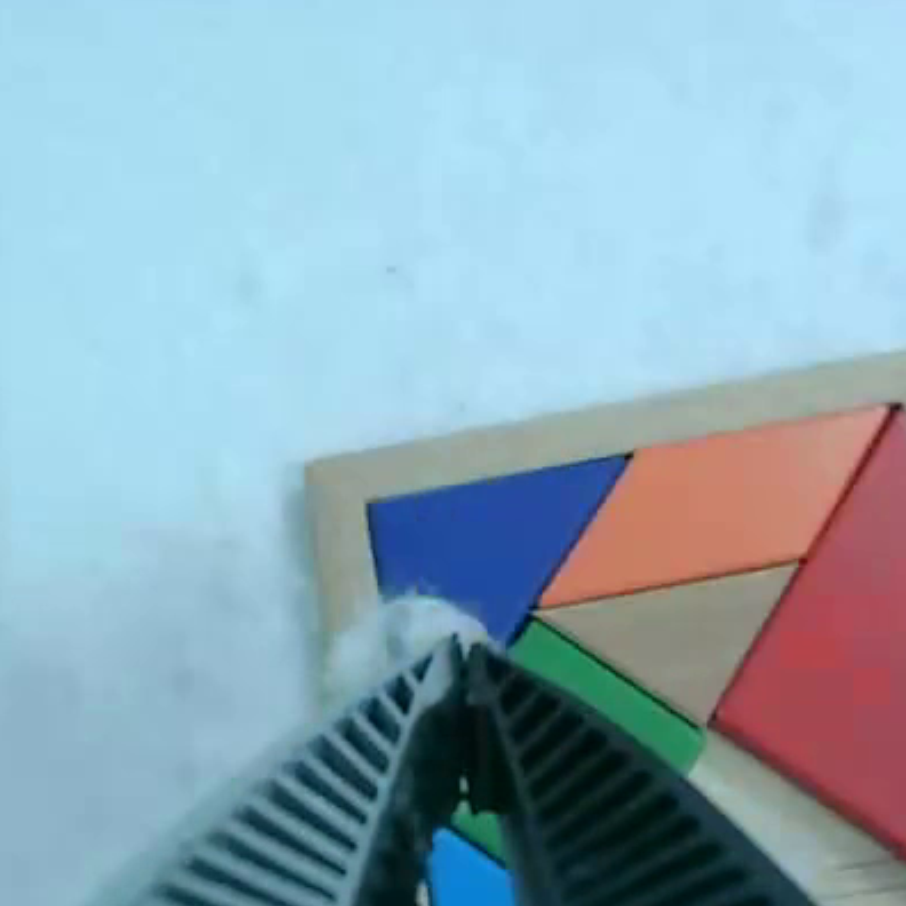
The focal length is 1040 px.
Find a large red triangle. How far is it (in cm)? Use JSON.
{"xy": [888, 666], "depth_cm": 16.3}
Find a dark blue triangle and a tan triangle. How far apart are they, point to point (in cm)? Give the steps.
Dark blue triangle: at (477, 541), depth ≈ 16.6 cm
Tan triangle: at (673, 625), depth ≈ 16.4 cm
Offset across the image ≈ 3.4 cm
Depth offset = 16.6 - 16.4 = 0.2 cm
Straight-line distance = √(offset across the image² + depth offset²) = √(3.4² + 0.2²) = 3.4 cm
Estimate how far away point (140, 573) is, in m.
0.171
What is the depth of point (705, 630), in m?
0.164
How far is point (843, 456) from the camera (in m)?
0.172
